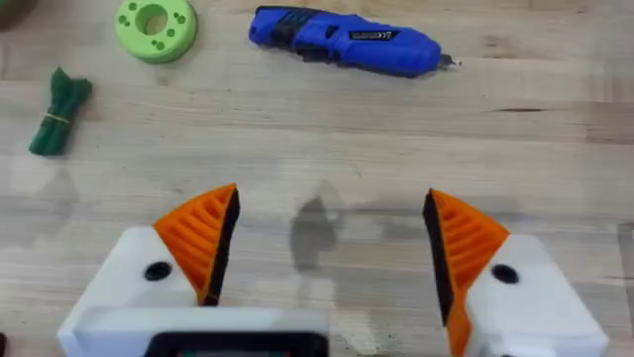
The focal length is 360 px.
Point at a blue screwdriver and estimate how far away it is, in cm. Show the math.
Location: (341, 40)
Endpoints: (250, 24), (450, 58)
Size in pixels = √((450 − 250)² + (58 − 24)²) = 203 px
Physical size ≈ 22.1 cm
Distance = focal length × physical size ÷ size in pixels = 360 × 22.1 ÷ 203 = 39.2 cm
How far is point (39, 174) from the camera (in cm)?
42.2
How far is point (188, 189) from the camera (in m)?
0.409
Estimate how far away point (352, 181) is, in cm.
39.8
